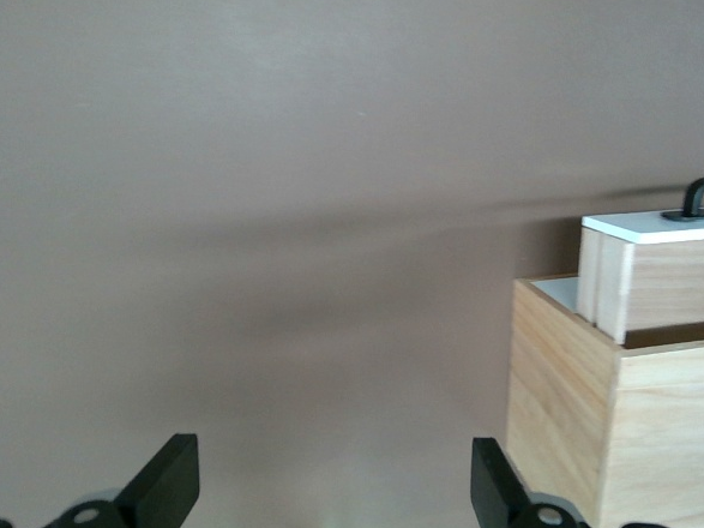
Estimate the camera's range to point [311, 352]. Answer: approx. 553 millimeters
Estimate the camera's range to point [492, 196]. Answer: approx. 525 millimeters
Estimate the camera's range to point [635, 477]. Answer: approx. 409 millimeters
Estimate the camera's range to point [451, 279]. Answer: approx. 549 millimeters
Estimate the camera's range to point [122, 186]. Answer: approx. 476 millimeters
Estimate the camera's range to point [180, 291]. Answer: approx. 514 millimeters
